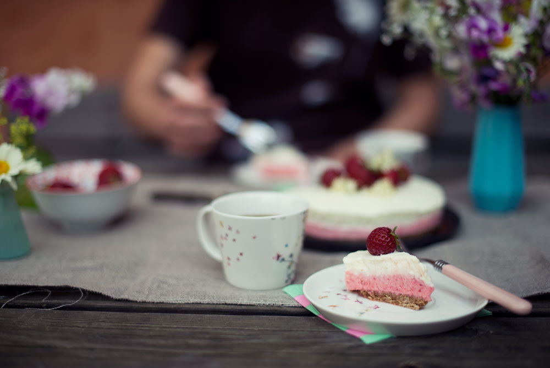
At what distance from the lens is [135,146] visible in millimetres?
3070

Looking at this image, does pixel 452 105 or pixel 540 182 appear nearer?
pixel 540 182

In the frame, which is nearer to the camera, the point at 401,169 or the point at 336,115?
the point at 401,169

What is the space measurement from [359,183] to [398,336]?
1.51 feet

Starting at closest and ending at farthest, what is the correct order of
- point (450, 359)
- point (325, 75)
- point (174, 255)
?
point (450, 359) < point (174, 255) < point (325, 75)

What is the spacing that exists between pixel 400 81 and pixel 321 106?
0.41 meters

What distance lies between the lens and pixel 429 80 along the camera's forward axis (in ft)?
6.90

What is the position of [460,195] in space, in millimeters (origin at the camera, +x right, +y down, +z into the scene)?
(501, 32, 1287)

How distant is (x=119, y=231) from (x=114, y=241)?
0.07 metres

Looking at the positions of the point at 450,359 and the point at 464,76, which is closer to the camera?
the point at 450,359

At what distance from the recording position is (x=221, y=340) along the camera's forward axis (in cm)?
60

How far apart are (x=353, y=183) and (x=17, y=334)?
0.67 m

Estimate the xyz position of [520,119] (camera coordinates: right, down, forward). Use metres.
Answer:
(0.55, -0.14, 1.07)

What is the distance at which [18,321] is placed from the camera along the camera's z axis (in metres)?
0.66

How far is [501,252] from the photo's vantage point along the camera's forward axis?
877 millimetres

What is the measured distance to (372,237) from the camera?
2.18ft

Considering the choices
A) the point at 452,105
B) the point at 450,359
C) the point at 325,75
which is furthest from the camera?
the point at 452,105

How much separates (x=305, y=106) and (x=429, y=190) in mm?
1049

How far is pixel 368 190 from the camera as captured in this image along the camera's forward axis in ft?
3.29

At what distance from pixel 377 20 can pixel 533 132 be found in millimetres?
1518

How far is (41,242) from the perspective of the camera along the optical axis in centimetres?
97

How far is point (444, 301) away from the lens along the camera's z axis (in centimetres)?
65

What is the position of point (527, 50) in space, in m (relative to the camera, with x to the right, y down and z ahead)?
(0.49, -0.26, 0.92)
